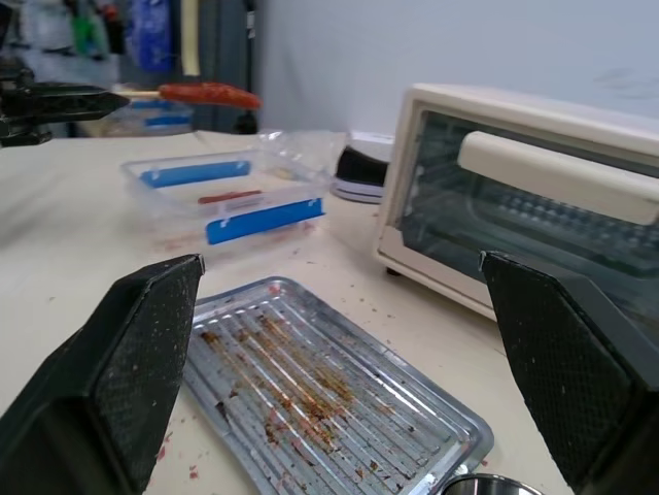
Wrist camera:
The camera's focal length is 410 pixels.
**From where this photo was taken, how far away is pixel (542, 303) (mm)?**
Estimated at 76 mm.

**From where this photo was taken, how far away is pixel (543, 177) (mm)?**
Estimated at 294 mm.

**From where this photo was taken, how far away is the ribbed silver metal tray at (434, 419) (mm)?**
Estimated at 269 mm.

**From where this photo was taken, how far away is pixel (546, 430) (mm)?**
Estimated at 74 mm.

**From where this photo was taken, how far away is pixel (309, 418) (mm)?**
Estimated at 258 mm.

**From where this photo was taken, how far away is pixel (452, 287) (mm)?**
Estimated at 386 mm.

